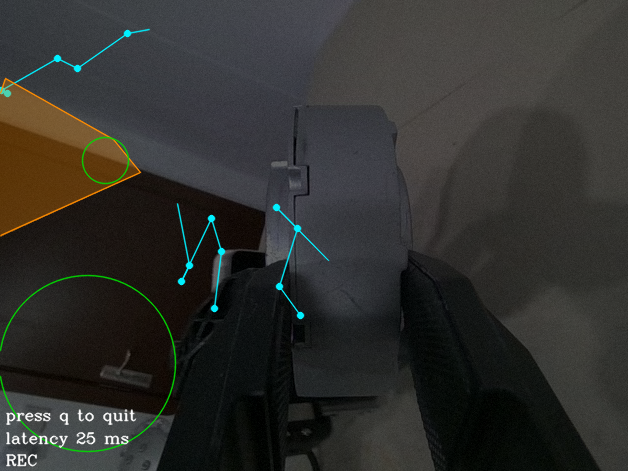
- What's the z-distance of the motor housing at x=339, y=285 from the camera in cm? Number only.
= 9.0
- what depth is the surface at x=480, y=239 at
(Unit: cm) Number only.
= 20.2
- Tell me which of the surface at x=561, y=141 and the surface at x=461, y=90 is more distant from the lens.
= surface at x=461, y=90
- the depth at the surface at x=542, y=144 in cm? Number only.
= 18.1
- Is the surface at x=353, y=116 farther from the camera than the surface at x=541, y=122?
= no
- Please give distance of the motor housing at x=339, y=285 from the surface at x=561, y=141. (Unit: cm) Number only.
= 14.3
